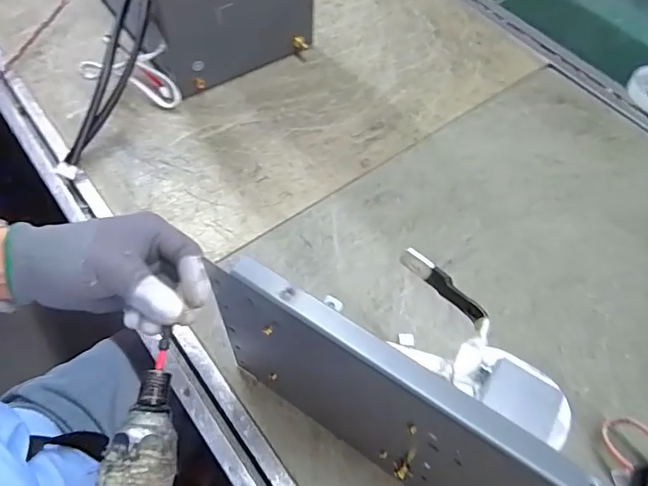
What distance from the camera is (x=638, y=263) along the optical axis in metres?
0.513

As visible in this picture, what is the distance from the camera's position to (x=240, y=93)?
619 millimetres

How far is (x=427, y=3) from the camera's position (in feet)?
2.431

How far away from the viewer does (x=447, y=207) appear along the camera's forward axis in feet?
1.782

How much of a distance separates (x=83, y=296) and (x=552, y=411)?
1.018 feet

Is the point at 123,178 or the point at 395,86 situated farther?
the point at 395,86

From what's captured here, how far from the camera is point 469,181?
22.21 inches

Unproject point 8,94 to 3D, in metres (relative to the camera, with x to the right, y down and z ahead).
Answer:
(-0.398, -0.188, 0.604)

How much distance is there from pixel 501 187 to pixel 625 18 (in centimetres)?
45.3

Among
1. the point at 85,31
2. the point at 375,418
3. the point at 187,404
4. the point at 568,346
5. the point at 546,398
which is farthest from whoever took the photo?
the point at 85,31

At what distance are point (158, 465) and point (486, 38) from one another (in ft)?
2.285

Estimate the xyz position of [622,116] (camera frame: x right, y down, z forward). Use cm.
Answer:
(39.5, -16.7, 63.5)

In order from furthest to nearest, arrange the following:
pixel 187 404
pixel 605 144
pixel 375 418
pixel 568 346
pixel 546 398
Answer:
pixel 605 144 > pixel 568 346 > pixel 187 404 > pixel 375 418 > pixel 546 398

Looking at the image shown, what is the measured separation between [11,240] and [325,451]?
0.286 meters

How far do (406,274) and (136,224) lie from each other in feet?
0.876

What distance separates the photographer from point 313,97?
620mm

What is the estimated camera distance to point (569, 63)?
0.691m

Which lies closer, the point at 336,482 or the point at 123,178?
the point at 336,482

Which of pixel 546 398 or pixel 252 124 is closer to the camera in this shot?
pixel 546 398

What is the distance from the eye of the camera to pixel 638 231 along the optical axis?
1.760 ft

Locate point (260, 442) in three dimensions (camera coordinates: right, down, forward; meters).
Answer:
(-0.054, 0.168, 0.404)

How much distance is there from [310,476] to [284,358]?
10.5 centimetres

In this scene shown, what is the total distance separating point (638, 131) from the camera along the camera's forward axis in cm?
62.1
